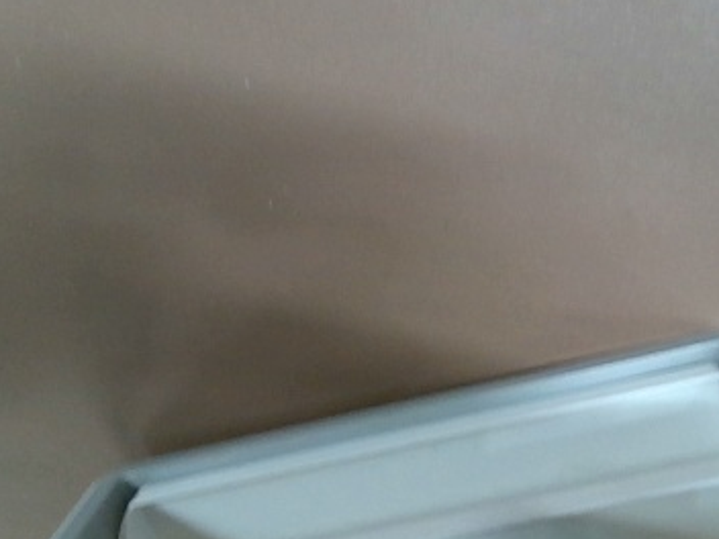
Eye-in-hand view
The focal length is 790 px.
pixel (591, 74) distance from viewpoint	28.2 cm
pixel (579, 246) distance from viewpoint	30.2 cm
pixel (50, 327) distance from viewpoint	34.2 cm
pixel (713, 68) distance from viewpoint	27.6 cm
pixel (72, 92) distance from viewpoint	30.8 cm
